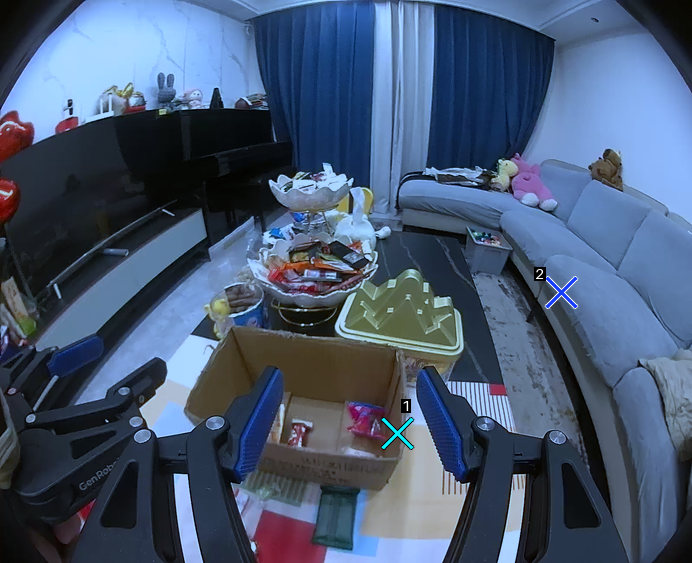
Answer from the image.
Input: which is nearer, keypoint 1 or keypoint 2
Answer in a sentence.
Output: Depth-wise, of keypoint 1 and keypoint 2, the nearer is keypoint 1.
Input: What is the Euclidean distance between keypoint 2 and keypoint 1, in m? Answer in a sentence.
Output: Measured point to point, keypoint 2 and keypoint 1 are 1.01 meters apart.
